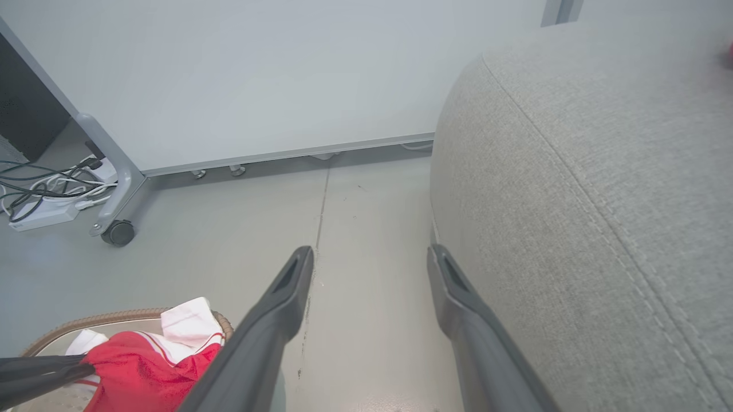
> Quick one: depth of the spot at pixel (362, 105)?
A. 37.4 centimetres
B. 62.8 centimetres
B. 62.8 centimetres
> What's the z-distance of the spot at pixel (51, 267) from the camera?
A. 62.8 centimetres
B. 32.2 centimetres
A. 62.8 centimetres
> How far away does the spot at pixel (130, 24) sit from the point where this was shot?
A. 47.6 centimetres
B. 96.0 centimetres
A. 47.6 centimetres
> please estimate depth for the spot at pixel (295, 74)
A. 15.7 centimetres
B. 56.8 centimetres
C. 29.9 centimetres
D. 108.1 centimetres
B. 56.8 centimetres
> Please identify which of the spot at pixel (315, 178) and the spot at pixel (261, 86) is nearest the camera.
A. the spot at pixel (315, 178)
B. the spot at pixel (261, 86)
B. the spot at pixel (261, 86)
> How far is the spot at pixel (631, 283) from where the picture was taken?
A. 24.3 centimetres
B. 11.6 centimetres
B. 11.6 centimetres
